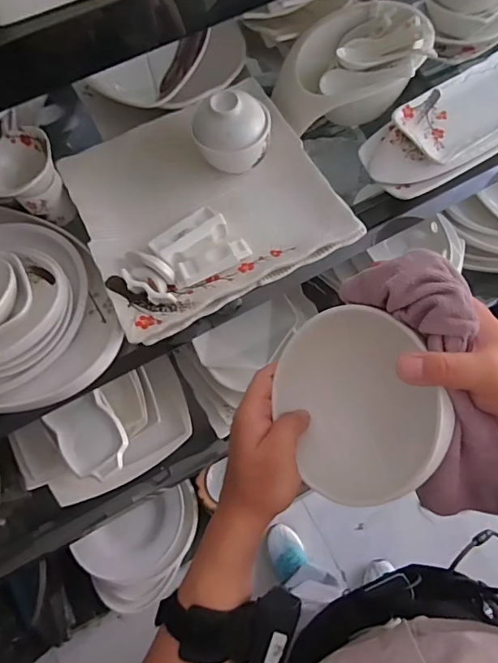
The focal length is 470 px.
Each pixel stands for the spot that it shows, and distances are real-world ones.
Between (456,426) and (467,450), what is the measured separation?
30 mm

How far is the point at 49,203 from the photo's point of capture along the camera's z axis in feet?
2.347

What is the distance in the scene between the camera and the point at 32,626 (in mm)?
1320

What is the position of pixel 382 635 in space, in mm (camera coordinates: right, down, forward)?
(102, 228, 342)

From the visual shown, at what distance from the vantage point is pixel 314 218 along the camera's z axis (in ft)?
2.080

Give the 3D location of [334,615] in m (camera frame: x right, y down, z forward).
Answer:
(0.093, 0.297, 0.485)

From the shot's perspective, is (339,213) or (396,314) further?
(339,213)

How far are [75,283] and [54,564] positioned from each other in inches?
39.09

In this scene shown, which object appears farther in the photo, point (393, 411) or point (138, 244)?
point (138, 244)

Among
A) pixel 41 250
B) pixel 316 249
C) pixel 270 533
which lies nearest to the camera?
pixel 316 249

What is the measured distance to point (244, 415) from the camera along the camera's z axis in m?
0.390

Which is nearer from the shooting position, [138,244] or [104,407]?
[138,244]

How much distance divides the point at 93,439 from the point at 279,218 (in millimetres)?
511

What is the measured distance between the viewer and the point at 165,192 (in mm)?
729

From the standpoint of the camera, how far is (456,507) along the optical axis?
1.219ft

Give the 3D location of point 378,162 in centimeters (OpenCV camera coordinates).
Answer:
(20.0, -25.5, 68.8)

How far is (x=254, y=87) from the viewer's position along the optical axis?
732 millimetres

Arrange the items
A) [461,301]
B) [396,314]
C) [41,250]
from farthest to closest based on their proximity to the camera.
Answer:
[41,250], [396,314], [461,301]

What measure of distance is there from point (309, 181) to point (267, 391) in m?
0.370

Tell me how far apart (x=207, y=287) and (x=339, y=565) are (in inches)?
44.29

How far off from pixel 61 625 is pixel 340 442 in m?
1.290

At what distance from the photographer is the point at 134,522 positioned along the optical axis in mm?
1277

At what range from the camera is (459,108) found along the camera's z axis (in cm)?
66.7
